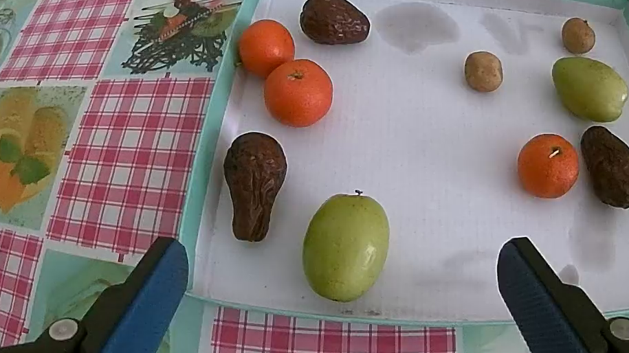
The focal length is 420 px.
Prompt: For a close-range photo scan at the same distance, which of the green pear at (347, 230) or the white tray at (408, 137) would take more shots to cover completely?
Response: the white tray

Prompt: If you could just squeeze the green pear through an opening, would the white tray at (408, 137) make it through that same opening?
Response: no

